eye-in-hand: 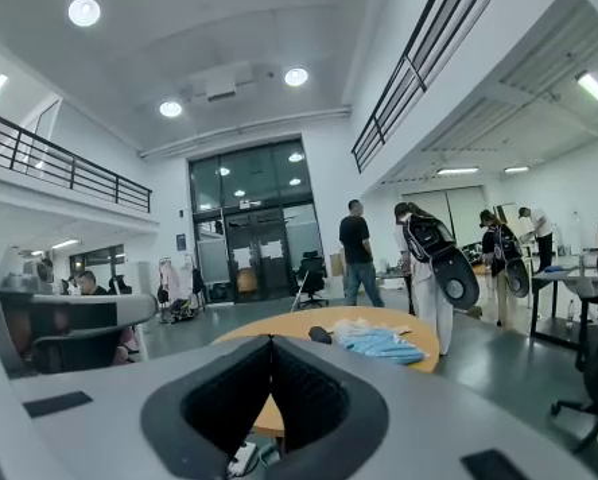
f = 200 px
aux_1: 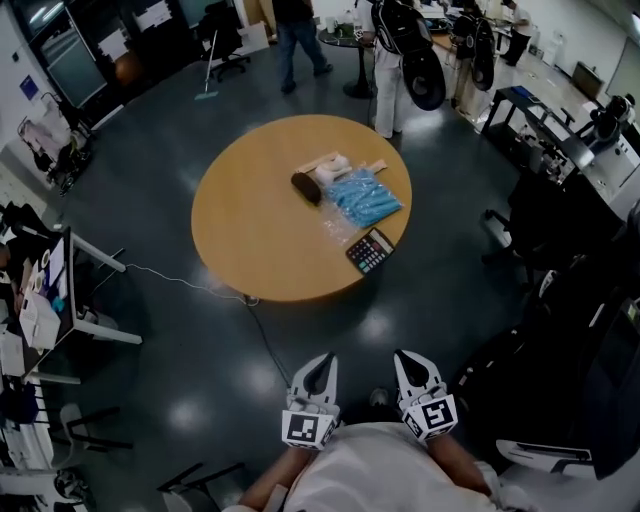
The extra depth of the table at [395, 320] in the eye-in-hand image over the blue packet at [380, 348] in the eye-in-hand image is 0.30 m.
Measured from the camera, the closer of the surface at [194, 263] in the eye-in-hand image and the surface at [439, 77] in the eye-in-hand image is the surface at [439, 77] in the eye-in-hand image.
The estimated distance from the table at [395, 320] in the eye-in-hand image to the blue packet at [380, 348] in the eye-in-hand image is 0.36 m.
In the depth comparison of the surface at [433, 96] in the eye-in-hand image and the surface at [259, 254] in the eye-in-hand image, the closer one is the surface at [433, 96] in the eye-in-hand image.
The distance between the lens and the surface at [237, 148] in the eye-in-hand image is 5.06 m.
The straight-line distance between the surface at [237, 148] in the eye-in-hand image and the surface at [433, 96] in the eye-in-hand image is 4.61 m.
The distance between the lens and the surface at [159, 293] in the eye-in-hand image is 4.09 m.
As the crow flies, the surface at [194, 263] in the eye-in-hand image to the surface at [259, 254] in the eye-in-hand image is 1.64 m.
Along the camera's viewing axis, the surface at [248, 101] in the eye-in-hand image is 4.10 m out.
